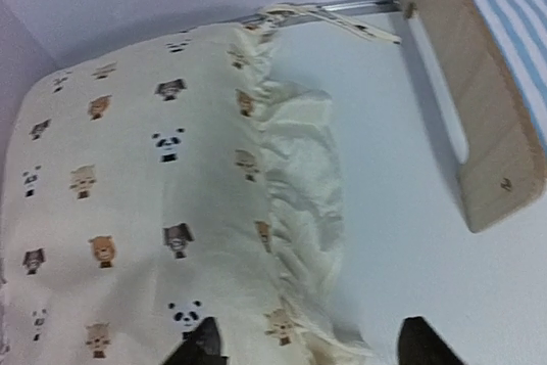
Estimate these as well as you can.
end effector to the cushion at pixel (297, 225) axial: 20.7 cm
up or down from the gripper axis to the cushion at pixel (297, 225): down
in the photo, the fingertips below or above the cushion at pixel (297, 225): below
